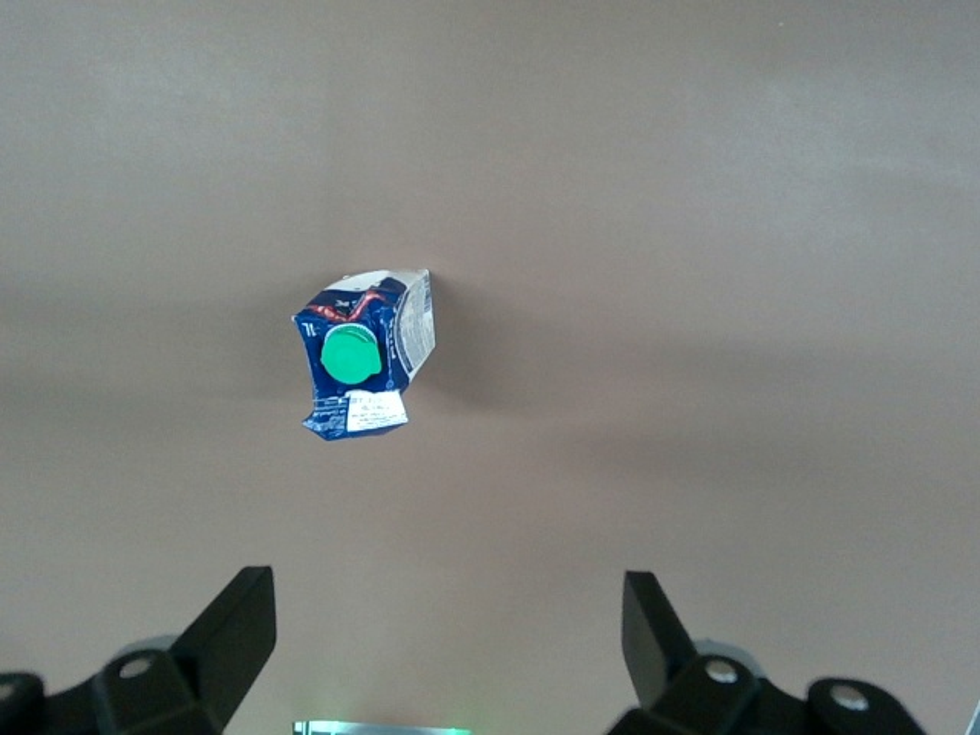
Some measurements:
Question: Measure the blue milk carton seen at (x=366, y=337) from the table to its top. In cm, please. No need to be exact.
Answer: 19 centimetres

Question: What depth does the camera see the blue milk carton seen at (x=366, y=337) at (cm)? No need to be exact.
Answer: 33 centimetres

